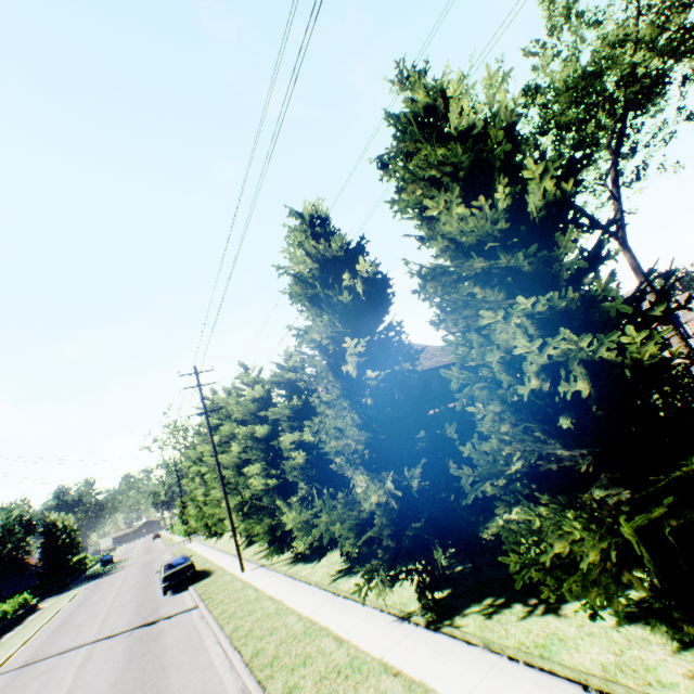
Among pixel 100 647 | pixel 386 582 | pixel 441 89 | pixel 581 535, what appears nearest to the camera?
pixel 581 535

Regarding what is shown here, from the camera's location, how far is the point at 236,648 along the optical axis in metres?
9.67

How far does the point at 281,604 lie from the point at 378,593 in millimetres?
5894

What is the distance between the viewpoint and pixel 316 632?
8.92 m

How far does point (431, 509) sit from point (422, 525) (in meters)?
0.41

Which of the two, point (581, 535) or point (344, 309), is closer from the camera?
point (581, 535)

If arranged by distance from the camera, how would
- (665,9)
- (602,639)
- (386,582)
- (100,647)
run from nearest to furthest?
(602,639), (386,582), (100,647), (665,9)

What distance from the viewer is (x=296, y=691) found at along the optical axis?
685cm

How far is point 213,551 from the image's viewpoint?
99.3 ft

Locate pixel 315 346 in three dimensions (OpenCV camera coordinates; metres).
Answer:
(-0.98, -0.02, 10.58)

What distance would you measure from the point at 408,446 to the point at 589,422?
5351 millimetres

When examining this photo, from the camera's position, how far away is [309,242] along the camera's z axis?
412 inches

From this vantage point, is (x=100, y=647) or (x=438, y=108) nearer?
(x=438, y=108)

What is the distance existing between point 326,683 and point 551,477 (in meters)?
5.85

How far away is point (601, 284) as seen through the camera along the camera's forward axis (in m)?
4.59

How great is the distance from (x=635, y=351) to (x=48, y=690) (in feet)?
65.8

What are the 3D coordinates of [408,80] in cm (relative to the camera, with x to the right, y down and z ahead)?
(130, -567, 739)

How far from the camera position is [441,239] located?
6305 mm

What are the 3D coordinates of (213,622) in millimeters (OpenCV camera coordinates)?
(-4803, 9898, 12445)

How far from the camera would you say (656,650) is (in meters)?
4.95

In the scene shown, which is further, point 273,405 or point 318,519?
point 273,405

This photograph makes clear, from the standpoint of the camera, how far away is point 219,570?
21016mm

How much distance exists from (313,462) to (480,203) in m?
11.4
